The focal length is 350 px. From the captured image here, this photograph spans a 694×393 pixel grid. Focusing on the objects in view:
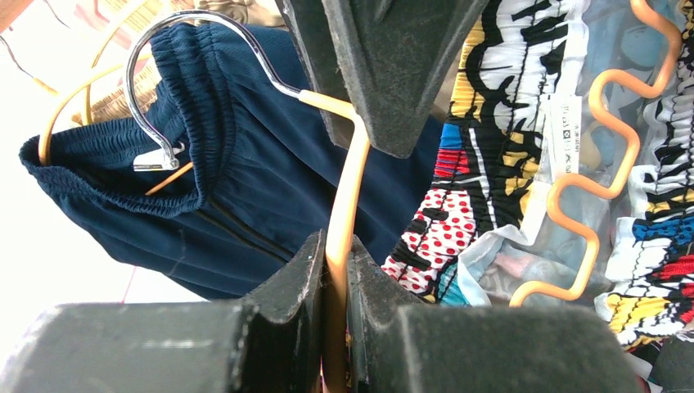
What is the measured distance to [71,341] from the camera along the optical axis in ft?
0.10

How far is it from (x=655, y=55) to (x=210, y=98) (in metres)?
0.26

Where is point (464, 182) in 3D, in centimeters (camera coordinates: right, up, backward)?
(5.7, 0.8, -16.1)

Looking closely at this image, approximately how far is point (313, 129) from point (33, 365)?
26.8 cm

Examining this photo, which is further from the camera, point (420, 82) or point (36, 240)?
point (36, 240)

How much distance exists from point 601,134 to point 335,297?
133 mm

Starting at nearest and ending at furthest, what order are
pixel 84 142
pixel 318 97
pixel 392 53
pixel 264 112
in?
pixel 392 53 < pixel 318 97 < pixel 264 112 < pixel 84 142

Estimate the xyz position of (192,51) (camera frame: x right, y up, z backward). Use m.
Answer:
(-0.101, 0.101, -0.239)

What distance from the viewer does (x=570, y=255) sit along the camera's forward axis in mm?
152

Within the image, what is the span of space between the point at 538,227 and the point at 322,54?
0.378 ft

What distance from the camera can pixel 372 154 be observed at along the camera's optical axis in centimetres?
32.3

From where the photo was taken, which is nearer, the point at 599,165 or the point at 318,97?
the point at 318,97

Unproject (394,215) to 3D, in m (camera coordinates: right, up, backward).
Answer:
(0.058, -0.017, -0.385)

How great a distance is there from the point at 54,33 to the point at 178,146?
0.13m

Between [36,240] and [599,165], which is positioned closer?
[599,165]

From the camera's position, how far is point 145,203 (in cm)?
35.2

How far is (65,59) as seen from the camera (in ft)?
0.97

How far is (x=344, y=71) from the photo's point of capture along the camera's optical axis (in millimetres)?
96

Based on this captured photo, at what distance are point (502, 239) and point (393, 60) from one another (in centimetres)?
10.1

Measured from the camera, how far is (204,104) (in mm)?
264

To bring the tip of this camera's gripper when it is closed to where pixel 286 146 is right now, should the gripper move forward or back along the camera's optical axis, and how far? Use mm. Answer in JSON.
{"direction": "forward", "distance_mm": 155}

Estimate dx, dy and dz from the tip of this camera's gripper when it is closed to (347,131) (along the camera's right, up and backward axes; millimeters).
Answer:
(5, 43, 20)

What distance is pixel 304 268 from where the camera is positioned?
10.2 cm

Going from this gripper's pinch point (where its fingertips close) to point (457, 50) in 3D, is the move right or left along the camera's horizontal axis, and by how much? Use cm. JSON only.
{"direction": "right", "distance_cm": 3.4}

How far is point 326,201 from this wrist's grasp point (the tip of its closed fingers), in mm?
214

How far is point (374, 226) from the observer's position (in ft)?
1.37

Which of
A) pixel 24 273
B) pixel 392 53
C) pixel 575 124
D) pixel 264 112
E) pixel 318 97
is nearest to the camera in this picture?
pixel 392 53
